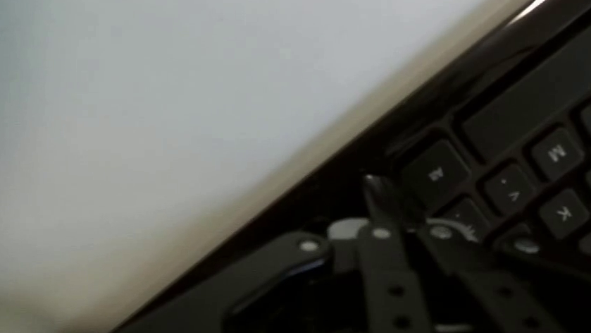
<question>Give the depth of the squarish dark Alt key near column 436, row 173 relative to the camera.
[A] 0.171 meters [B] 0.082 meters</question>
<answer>A</answer>
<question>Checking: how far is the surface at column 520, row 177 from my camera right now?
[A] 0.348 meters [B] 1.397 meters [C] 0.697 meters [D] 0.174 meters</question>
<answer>D</answer>
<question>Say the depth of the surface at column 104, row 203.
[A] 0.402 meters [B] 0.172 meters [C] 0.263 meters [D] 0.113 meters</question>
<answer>B</answer>
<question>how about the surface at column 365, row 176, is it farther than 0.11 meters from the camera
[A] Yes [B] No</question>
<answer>A</answer>
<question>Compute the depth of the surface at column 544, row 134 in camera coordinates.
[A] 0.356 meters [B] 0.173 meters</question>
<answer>B</answer>
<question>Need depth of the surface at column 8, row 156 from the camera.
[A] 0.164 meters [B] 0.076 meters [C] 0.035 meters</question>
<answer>A</answer>
